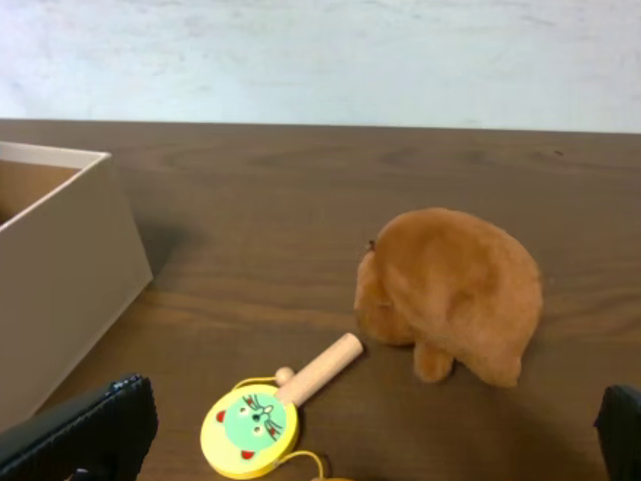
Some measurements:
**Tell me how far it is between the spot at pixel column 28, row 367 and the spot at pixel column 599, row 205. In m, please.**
Roughly 0.451 metres.

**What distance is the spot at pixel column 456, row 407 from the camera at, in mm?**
Roughly 256 millimetres.

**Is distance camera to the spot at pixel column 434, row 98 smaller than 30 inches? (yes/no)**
Yes.

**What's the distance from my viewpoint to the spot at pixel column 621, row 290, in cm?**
Roughly 32.1 centimetres.

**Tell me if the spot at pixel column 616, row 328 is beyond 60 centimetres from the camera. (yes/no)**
No.

